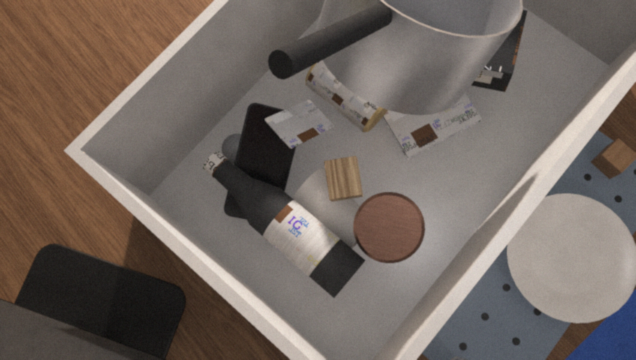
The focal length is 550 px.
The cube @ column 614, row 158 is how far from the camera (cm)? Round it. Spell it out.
seventy-four centimetres

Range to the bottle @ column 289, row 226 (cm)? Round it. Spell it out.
sixty-six centimetres

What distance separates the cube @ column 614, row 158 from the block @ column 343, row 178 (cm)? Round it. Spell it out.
thirty-seven centimetres

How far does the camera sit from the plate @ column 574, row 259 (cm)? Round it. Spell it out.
seventy-four centimetres

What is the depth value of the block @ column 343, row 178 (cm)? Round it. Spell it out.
sixty-eight centimetres

